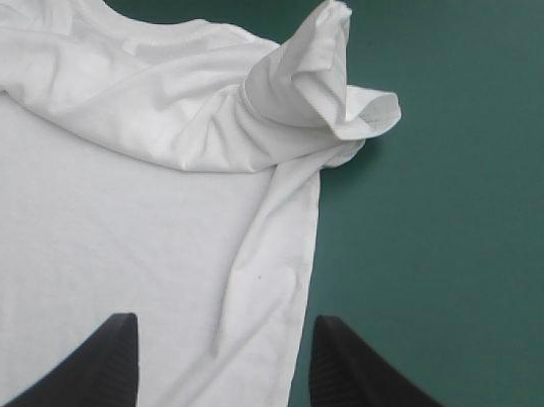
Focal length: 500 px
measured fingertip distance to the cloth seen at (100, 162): 362 millimeters
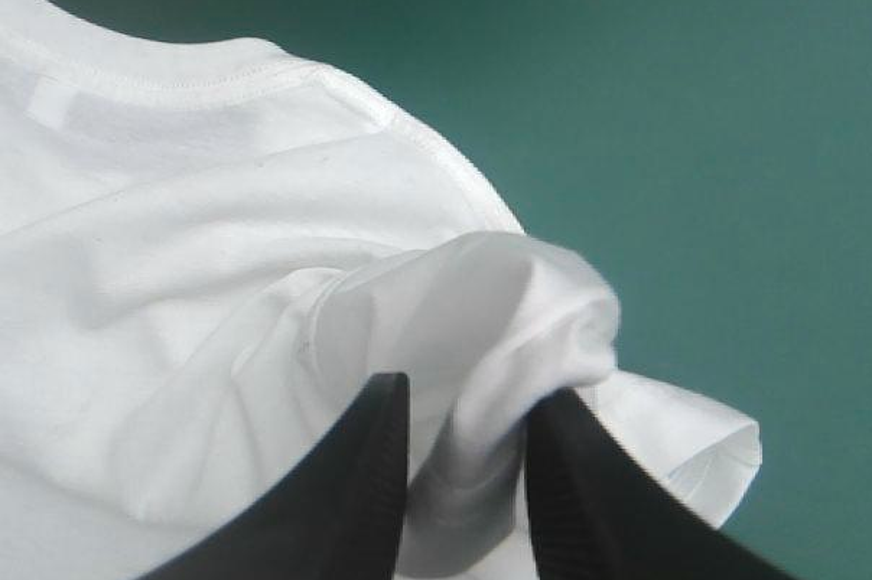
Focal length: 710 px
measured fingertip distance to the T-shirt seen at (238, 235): 145 millimeters
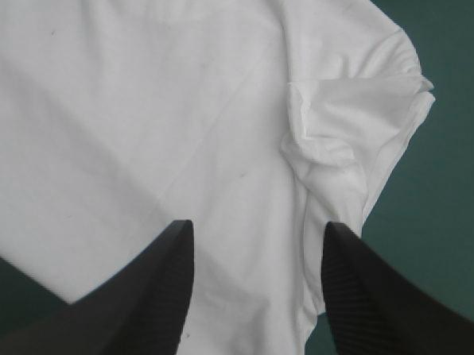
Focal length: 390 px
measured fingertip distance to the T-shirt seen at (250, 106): 210 millimeters
